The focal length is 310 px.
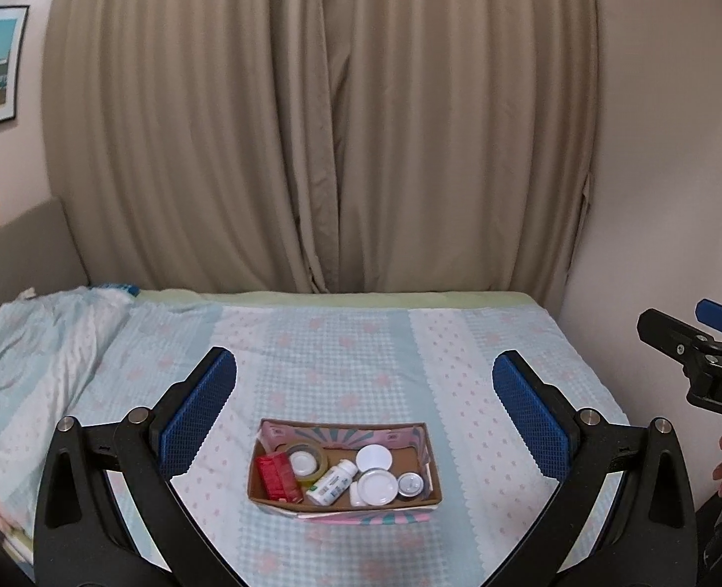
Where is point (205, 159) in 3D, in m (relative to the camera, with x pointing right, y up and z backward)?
(-0.487, 0.406, -0.793)

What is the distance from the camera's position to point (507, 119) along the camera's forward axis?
2.473 ft

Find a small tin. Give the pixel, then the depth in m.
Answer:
(409, 484), 0.505 m

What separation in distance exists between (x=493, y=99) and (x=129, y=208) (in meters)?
1.294

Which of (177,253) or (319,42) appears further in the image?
(177,253)

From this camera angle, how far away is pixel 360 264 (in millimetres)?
1063

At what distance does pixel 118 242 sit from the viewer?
0.902 meters

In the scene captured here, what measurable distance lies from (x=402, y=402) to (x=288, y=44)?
100.5 cm

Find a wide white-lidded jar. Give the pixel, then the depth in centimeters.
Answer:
(376, 487), 48.1 centimeters

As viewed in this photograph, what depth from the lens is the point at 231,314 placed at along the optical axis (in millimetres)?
1018

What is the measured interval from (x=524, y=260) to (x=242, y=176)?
1.033 metres

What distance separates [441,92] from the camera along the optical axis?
28.12 inches

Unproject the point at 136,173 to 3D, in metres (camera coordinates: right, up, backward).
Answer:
(-0.776, 0.393, -0.781)

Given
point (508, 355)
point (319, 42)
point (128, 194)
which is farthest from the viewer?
point (128, 194)

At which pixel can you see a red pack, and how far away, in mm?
(279, 477), 488 mm

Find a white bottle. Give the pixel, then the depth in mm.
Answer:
(331, 481), 512 mm

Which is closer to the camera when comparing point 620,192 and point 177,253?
point 620,192

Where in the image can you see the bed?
(465, 357)

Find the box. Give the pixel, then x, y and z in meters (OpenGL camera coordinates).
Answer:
(429, 462), at (0.126, -0.319, -0.500)

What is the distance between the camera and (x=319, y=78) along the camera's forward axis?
0.688 metres

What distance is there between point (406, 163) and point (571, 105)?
2.075 feet

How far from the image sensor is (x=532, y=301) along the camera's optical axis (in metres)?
1.055

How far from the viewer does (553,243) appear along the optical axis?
3.207 ft
